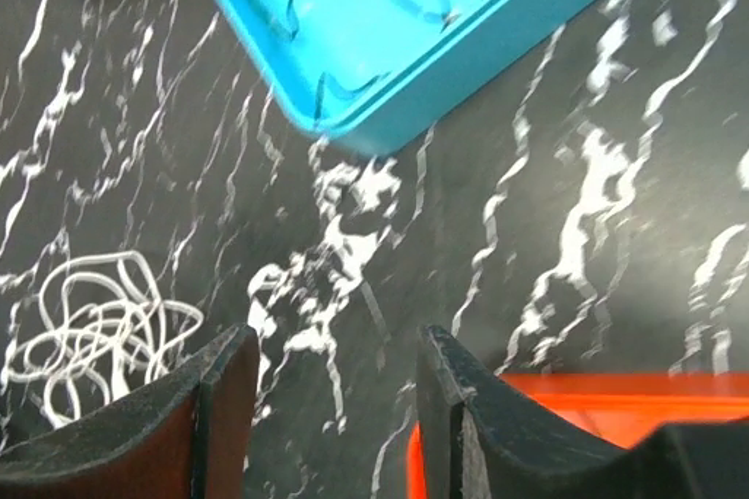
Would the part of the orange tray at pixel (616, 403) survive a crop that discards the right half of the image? No
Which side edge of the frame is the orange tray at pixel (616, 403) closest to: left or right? Right
